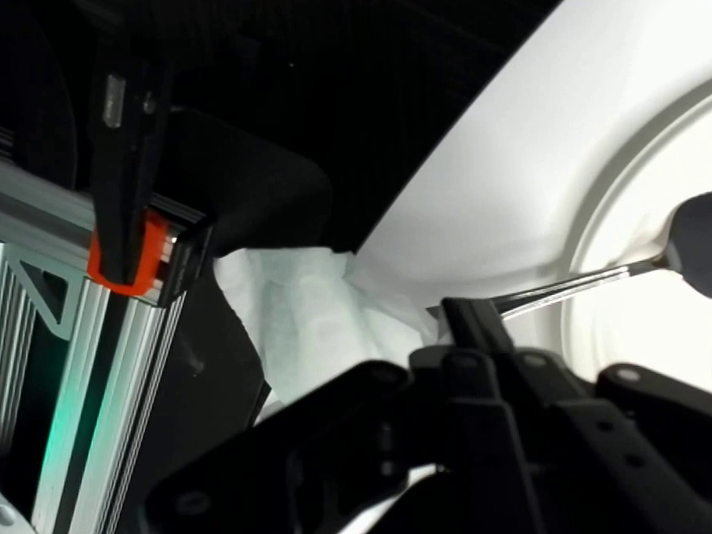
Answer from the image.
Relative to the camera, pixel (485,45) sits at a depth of 0.25 metres.
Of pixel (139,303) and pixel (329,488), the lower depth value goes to pixel (329,488).
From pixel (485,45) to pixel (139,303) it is 0.19 metres.
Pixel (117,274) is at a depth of 0.25 metres.
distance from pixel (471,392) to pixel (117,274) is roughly 0.19 metres
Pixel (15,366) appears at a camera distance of 0.30 metres.
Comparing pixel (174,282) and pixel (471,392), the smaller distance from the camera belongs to pixel (471,392).
